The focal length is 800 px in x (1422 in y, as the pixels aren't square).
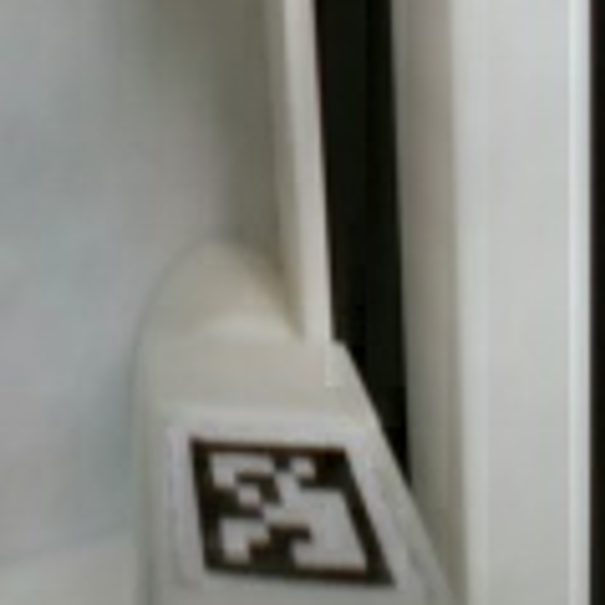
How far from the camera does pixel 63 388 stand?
143 mm

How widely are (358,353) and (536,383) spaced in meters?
0.038

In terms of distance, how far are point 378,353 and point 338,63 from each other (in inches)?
1.28

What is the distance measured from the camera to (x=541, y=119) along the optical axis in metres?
0.121

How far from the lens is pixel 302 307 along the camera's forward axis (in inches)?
4.96

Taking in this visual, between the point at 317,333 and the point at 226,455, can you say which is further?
the point at 317,333

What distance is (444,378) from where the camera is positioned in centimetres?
12.8

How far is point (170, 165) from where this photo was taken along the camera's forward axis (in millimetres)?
141

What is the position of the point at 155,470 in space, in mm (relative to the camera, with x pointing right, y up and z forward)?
(-17, -11, 94)

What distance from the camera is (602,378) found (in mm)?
166

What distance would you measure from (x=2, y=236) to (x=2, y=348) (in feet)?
0.038

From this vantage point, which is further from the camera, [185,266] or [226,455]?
[185,266]

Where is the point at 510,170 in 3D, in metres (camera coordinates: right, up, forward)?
(0.030, 0.011, 0.122)

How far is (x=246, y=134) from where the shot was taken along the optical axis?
14.3 centimetres

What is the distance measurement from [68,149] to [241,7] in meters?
0.033

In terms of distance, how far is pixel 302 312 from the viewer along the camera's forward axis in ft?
0.414

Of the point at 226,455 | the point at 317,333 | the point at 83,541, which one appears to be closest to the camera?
the point at 226,455

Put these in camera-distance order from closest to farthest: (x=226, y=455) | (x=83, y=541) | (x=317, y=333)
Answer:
(x=226, y=455)
(x=317, y=333)
(x=83, y=541)

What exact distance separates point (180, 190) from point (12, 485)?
0.145 ft

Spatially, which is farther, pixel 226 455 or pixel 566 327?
pixel 566 327

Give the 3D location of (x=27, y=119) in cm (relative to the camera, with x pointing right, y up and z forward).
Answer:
(-4.8, 1.8, 13.5)

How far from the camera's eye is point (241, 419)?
0.105 meters

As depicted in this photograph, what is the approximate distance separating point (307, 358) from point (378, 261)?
3.6 cm
